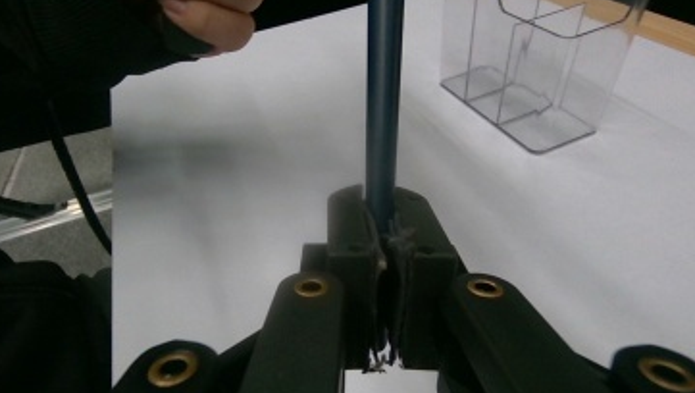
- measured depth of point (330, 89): 396 millimetres.
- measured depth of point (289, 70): 435 millimetres.
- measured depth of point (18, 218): 1238 millimetres.
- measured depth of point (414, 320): 77 millimetres.
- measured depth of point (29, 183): 1384 millimetres.
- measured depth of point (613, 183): 274 millimetres.
